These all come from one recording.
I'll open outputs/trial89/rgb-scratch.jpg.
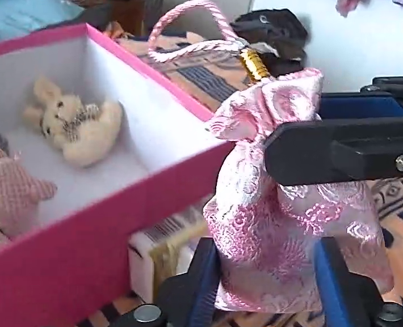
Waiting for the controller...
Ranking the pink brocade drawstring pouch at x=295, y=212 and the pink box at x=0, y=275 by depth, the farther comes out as the pink box.
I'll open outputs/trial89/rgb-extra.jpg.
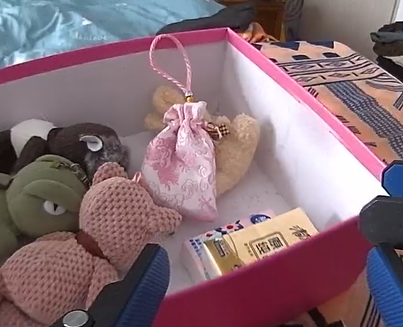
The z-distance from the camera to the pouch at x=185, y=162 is 274 millimetres.
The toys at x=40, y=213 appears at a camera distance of 223 millimetres.
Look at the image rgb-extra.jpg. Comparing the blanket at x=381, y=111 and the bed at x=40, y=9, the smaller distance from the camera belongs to the blanket.
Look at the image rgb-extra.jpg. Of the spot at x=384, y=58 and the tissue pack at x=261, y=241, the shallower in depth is the tissue pack at x=261, y=241.
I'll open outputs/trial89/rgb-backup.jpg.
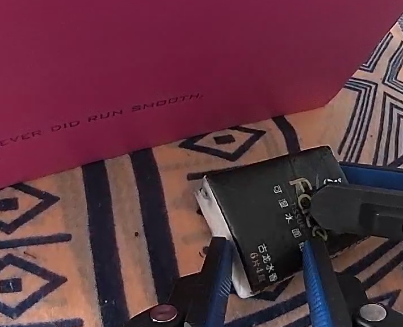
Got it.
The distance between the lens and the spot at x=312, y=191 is 134 millimetres.
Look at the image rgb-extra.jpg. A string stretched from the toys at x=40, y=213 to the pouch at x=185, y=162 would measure 118 millimetres.
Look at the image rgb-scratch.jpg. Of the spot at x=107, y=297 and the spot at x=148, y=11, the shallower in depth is the spot at x=107, y=297.
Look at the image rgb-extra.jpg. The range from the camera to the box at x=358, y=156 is 199 millimetres.
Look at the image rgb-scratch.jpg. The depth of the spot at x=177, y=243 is 203 millimetres.
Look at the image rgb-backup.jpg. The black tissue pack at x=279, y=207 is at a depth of 128 millimetres.
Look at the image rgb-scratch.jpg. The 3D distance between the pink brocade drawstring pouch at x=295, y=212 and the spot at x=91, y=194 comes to 236 millimetres.
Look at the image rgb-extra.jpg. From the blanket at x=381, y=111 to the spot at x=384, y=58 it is 1228 millimetres.
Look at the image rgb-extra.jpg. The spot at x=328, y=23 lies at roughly 2074 millimetres from the camera.
